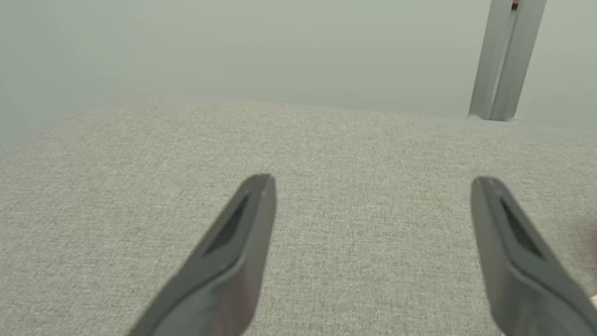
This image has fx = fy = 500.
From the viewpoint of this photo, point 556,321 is 6.7 centimetres away.
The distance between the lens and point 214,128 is 42.6 centimetres.
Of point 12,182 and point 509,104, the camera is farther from point 509,104.
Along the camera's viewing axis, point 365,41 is 72.9 centimetres out.
